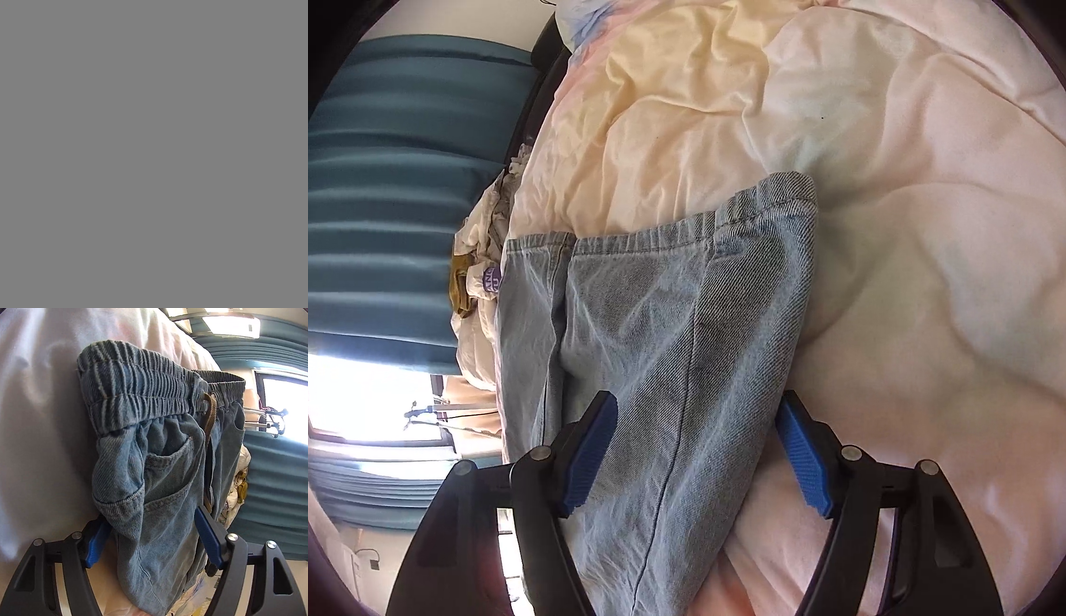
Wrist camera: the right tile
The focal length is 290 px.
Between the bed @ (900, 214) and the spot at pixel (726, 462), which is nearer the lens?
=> I'd say the bed @ (900, 214).
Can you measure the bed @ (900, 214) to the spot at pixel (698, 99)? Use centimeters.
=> ~14.7cm
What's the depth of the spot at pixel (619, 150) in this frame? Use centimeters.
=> Somewhere near 20.1cm.
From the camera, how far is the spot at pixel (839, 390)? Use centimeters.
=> It's roughly 10.2cm from the lens.
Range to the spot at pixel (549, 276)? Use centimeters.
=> About 24.2cm from the camera.
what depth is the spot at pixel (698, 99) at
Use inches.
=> Depth: 6.0in.
